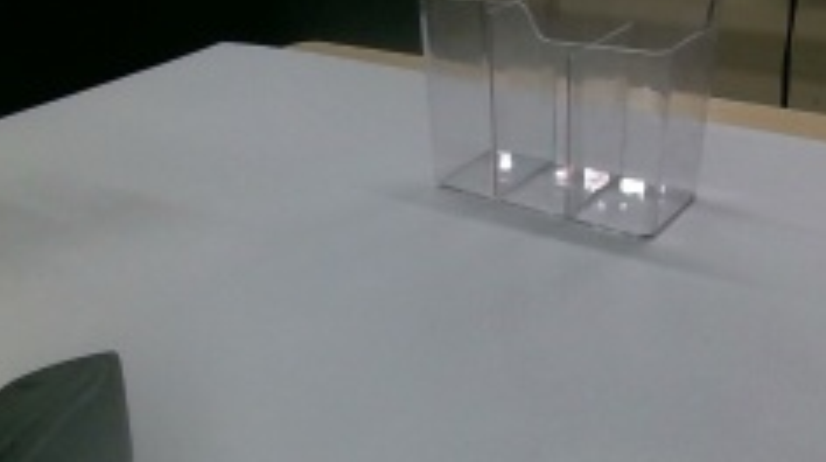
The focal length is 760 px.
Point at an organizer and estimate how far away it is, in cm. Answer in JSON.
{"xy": [568, 54], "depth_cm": 32.4}
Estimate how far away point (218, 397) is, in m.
0.28
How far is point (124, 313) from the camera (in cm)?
33.6
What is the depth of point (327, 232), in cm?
38.3
